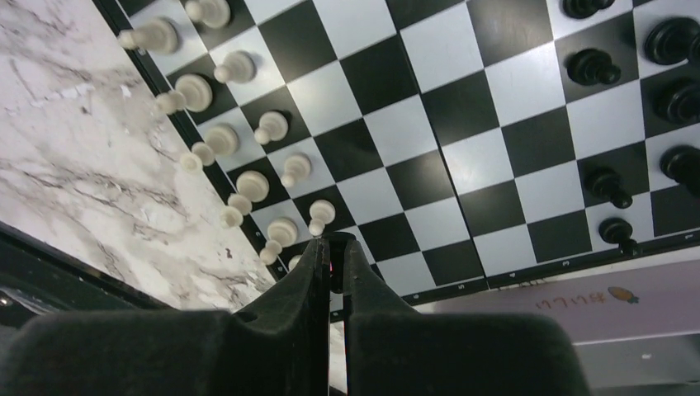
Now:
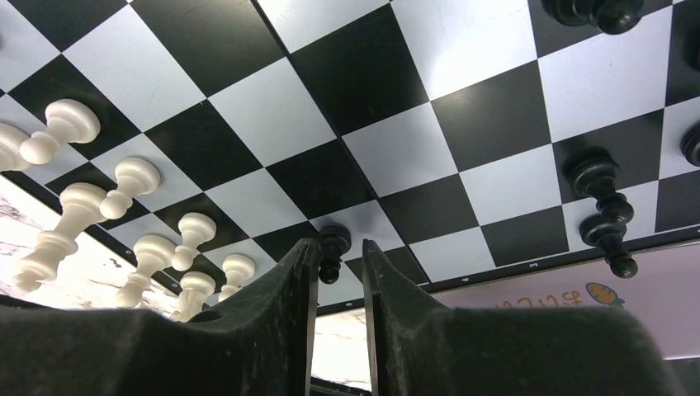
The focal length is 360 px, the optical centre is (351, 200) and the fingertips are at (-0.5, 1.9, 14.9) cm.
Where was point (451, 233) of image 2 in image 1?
[504, 228]
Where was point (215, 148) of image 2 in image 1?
[356, 150]
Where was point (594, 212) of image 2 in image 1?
[609, 216]
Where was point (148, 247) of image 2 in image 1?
[282, 226]
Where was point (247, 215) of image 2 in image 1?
[361, 205]
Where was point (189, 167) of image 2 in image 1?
[333, 163]
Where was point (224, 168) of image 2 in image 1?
[356, 166]
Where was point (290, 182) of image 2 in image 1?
[399, 180]
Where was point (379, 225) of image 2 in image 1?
[454, 219]
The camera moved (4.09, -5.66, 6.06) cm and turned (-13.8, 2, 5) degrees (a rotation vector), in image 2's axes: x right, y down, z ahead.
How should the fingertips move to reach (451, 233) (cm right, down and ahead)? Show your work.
Same point in image 1: (504, 228)
Lens distortion: small
Without the rotation = (504, 228) rotated by (13.8, -2, -5) degrees = (490, 128)
Disparity in y = 128 − 233 = -105 px
Pixels from centre = 128 − 200 = -72 px
Depth = (focal length × move down − pixels from centre × move ahead) ÷ disparity = (360 × (-5.66) − (-72) × 6.06) ÷ (-105) = (-2037.6 − (-436.32)) ÷ (-105) = -1601.28 ÷ (-105) = 15.3 cm
Right of the camera = (x − centre x) × depth ÷ focal length = (451 − 351) × 15.3 ÷ 360 = 4.2 cm
Down from the camera = (y − centre y) × depth ÷ focal length = (233 − 200) × 15.3 ÷ 360 = 1.4 cm
Offset = (right, down, depth) − fingertips = (4.2, 1.4, 15.3) − (-0.5, 1.9, 14.9) = (4.7, -0.5, 0.4) cm
If I closed now, would that point be between the fingertips? maybe
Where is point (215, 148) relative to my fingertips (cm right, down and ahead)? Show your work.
Same point in image 1: (356, 150)
Lens distortion: small
Without the rotation = (356, 150) rotated by (13.8, -2, -5) degrees = (335, 57)
Disparity in x = 335 − 215 = 120 px
Pixels from centre = 335 − 351 = -16 px
Depth = (focal length × move right − pixels from centre × move ahead) ÷ disparity = (360 × 4.09 − (-16) × 6.06) ÷ 120 = (1472.4 − (-96.96)) ÷ 120 = 1569.36 ÷ 120 = 13.1 cm
Right of the camera = (x − centre x) × depth ÷ focal length = (215 − 351) × 13.1 ÷ 360 = -4.9 cm
Down from the camera = (y − centre y) × depth ÷ focal length = (148 − 200) × 13.1 ÷ 360 = -1.9 cm
Offset = (right, down, depth) − fingertips = (-4.9, -1.9, 13.1) − (-0.5, 1.9, 14.9) = (-4.4, -3.8, -1.8) cm
If I closed now, would that point be between the fingertips? no
